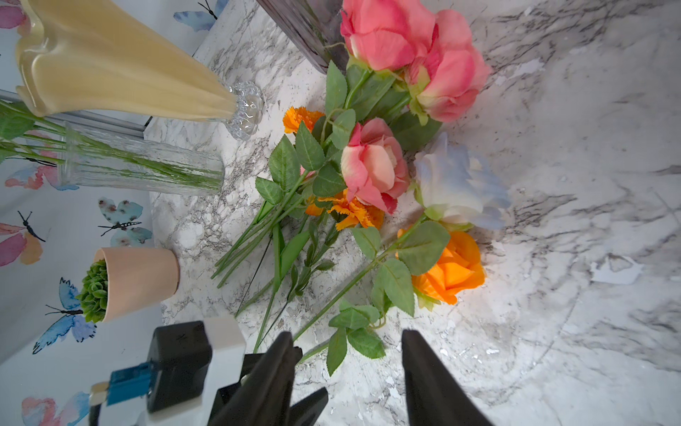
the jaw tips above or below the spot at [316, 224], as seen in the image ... below
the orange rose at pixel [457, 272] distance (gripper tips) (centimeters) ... 12
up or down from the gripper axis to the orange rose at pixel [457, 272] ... down
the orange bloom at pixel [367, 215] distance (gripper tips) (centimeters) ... 14
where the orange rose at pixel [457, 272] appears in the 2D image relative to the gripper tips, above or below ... above
